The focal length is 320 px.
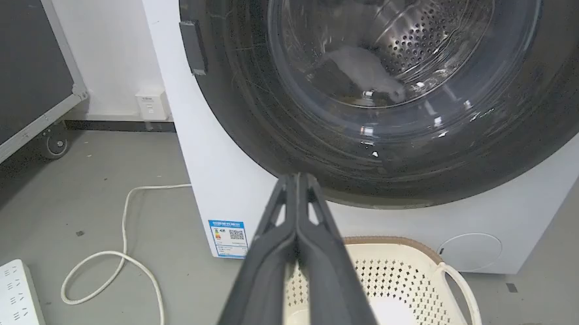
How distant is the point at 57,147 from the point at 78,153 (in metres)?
0.062

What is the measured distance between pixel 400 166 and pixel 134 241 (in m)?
0.648

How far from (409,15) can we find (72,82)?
44.14 inches

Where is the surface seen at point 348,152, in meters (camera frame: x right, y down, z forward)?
(0.084, -0.014, 0.454)

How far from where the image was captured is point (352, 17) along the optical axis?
40.7 cm

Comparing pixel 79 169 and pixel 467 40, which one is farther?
pixel 79 169

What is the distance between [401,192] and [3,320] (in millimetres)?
756

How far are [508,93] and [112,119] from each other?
1.240 metres

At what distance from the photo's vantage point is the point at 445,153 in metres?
0.418

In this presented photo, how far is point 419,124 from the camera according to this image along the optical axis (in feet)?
1.482

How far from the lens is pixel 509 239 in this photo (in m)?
0.546

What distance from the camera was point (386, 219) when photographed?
550 millimetres

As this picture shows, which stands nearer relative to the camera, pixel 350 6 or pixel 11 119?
pixel 350 6

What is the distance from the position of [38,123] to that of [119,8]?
417 millimetres

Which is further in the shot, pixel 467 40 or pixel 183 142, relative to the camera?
pixel 183 142

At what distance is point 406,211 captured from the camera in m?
0.533

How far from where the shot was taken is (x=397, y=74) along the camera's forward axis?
0.441 m

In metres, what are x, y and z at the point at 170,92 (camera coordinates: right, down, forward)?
(-0.168, -0.099, 0.455)

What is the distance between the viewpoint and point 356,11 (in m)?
0.401

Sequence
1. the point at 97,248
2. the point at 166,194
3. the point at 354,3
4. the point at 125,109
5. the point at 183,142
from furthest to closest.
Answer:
the point at 125,109 > the point at 166,194 > the point at 97,248 > the point at 183,142 > the point at 354,3

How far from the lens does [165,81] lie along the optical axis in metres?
0.446

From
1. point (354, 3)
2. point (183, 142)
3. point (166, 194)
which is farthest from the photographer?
point (166, 194)

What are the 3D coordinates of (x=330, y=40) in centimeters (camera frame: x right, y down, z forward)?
(5.4, -16.4, 42.7)
